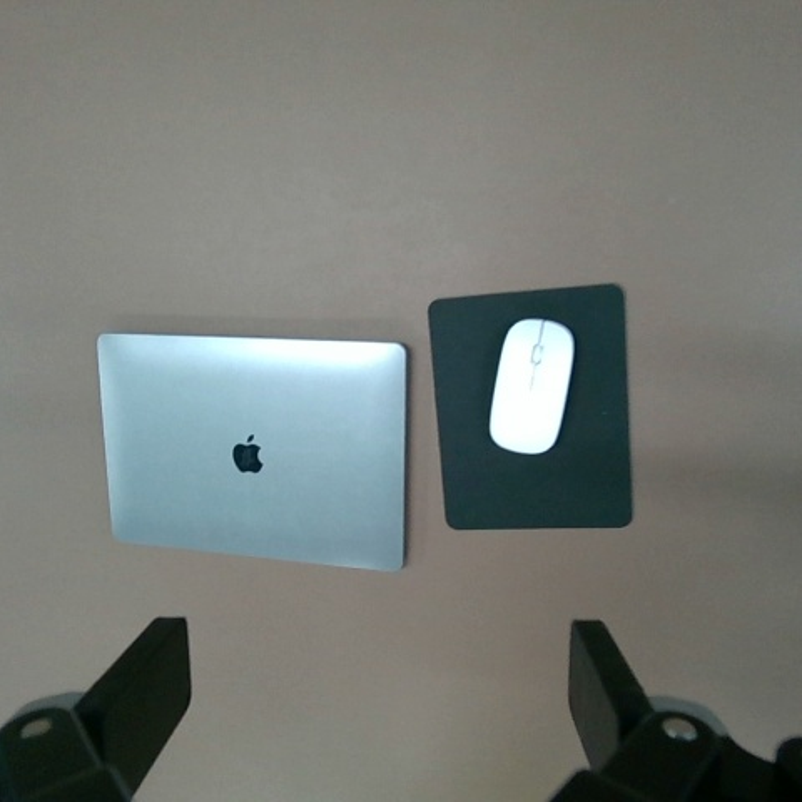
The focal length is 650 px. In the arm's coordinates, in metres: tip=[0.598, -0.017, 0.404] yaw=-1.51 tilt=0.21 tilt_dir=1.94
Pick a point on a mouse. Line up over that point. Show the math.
Mouse: pixel (532, 388)
Where the gripper would land: (500, 412)
Error right in the image ≈ 0.026 m
Error up in the image ≈ 0.020 m
Image right, in the arm's axes = (cos(yaw), sin(yaw)) = (cos(-1.51), sin(-1.51)) = (0.061, -0.998)
Image up, in the arm's axes = (-sin(yaw), cos(yaw)) = (0.998, 0.061)
Move = error right * image right + error up * image up = 0.026 * (0.061, -0.998) + 0.020 * (0.998, 0.061) = (0.022, -0.025) m
Target = tip + move = (0.598, -0.017) + (0.022, -0.025) = (0.620, -0.042) m
Length of the move = sqrt(0.022^2 + (-0.025)^2) = 0.033 m
Lined up before moving (within 0.02 m)? 0.033 >= 0.02, so no
